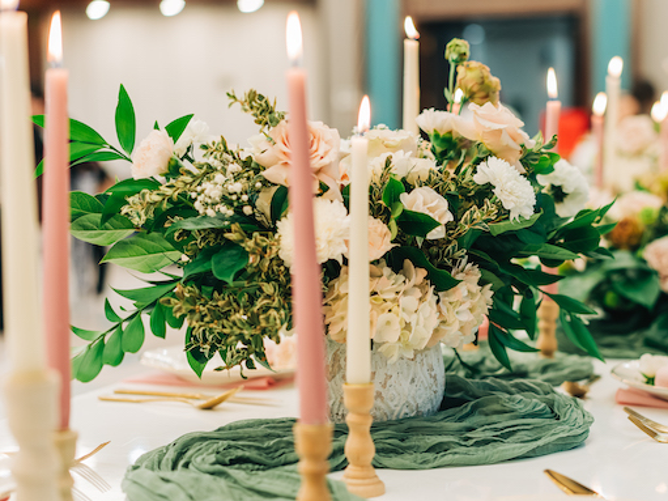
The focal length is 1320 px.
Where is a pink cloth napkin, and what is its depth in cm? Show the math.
Position in the image: (186, 383)
Edges: (124, 380), (292, 381)
Apparent span = sqrt((292 - 124)**2 + (381 - 380)**2) = 168 px
Physical span ~ 20.9 cm
Distance = focal length * physical span / apparent span = 1320 * 20.9 / 168 = 164.2 cm
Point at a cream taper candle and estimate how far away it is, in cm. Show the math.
Position in the image: (358, 258)
Edges: (358, 381), (366, 96)
Apparent span = sqrt((366 - 358)**2 + (381 - 96)**2) = 285 px
Physical span ~ 24.2 cm
Distance = focal length * physical span / apparent span = 1320 * 24.2 / 285 = 112.1 cm
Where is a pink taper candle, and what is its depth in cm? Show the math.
Position in the image: (58, 216)
Edges: (58, 12), (62, 428)
Apparent span = sqrt((62 - 58)**2 + (428 - 12)**2) = 416 px
Physical span ~ 32.5 cm
Distance = focal length * physical span / apparent span = 1320 * 32.5 / 416 = 103.1 cm
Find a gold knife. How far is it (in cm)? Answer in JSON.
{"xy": [584, 491], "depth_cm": 119.4}
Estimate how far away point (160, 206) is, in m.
1.285
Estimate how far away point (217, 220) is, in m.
1.241
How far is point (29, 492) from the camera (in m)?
0.952
